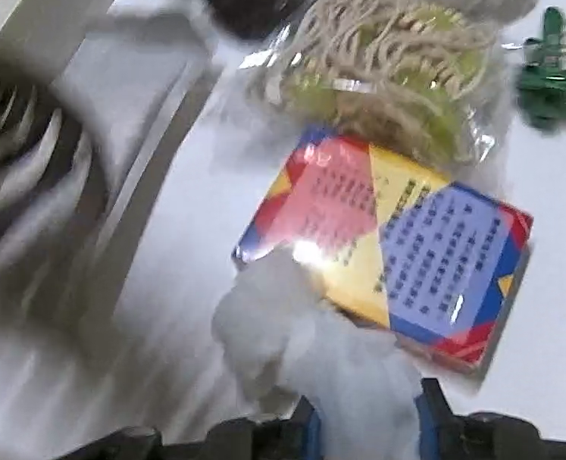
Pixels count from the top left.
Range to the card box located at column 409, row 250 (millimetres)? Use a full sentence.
The card box located at column 409, row 250 sits 178 mm from the camera.
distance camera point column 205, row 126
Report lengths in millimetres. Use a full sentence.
From the viewpoint of this photo, point column 205, row 126 is 231 mm away.
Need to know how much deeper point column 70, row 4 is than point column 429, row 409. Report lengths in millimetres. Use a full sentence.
Seen from the camera, point column 70, row 4 lies further off than point column 429, row 409 by about 138 mm.
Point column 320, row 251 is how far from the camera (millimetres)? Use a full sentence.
Looking through the camera, point column 320, row 251 is about 180 mm away.
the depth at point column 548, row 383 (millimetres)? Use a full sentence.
The z-distance from the camera to point column 548, row 383 is 177 mm.
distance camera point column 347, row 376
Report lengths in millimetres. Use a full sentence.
In camera coordinates, point column 347, row 376 has a depth of 130 mm.
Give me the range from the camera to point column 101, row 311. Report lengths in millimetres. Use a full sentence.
In this image, the depth of point column 101, row 311 is roughly 203 mm.
